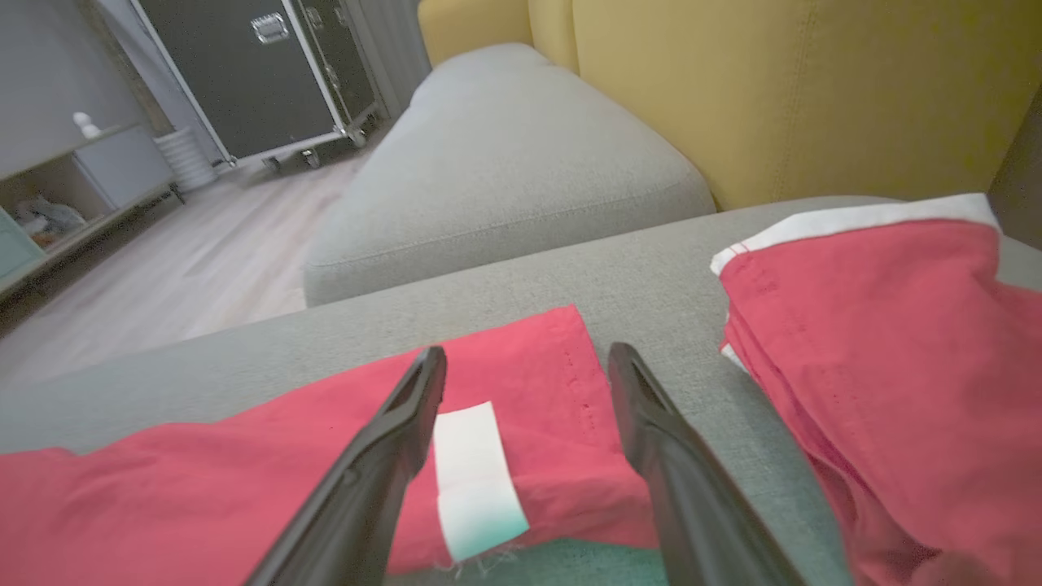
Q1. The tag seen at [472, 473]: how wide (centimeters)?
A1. 2.6 centimeters

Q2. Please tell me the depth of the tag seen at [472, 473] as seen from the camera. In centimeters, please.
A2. 14.6 centimeters

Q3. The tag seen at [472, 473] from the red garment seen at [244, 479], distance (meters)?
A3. 0.109 meters

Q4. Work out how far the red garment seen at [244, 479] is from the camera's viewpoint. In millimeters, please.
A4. 174 millimeters

